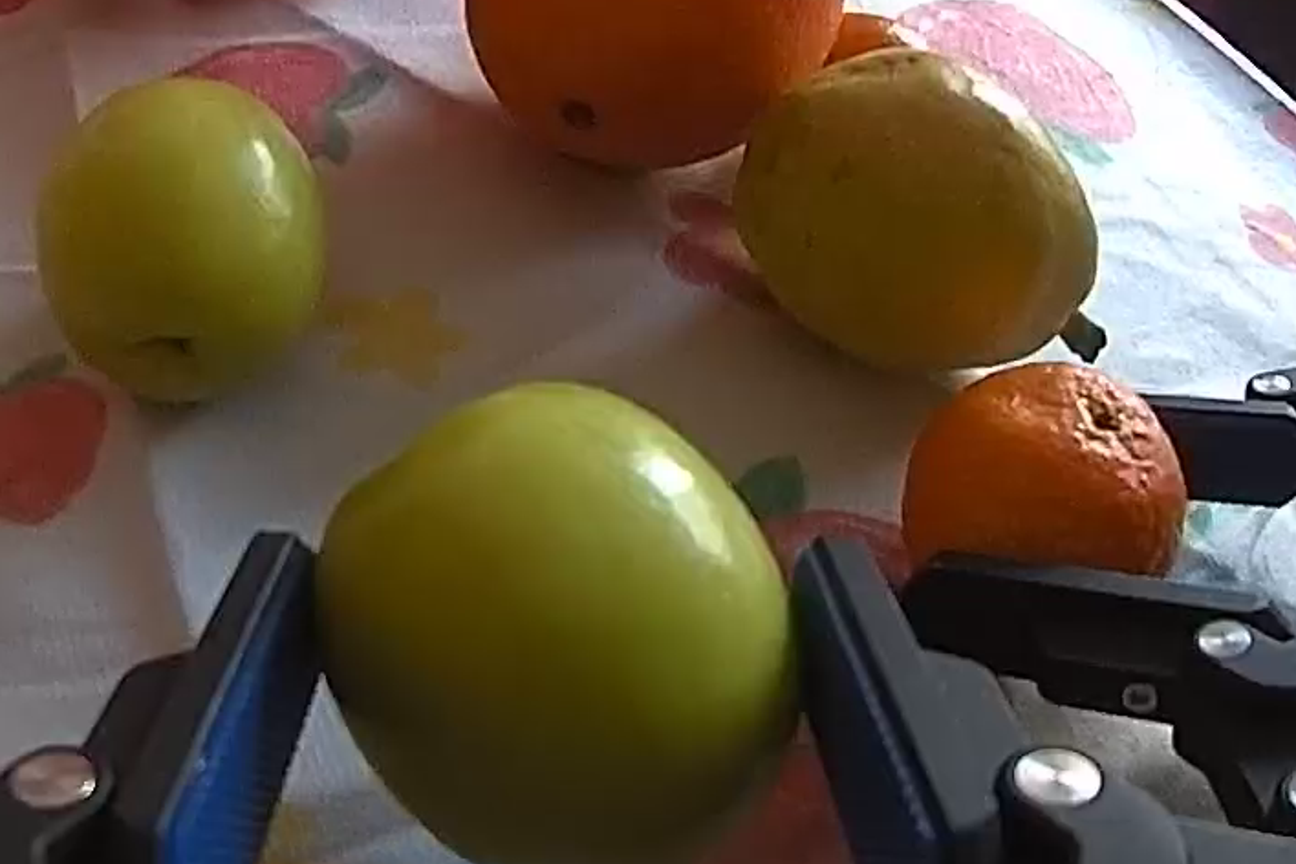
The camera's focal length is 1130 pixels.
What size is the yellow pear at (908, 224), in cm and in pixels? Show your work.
Actual size ≈ 5.3 cm
Opposite edges: (820, 340), (1002, 103)
Size in pixels = √((1002 − 820)² + (340 − 103)²) = 299 px
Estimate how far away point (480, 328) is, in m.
0.209
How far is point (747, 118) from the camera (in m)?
0.215
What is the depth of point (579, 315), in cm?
21.5
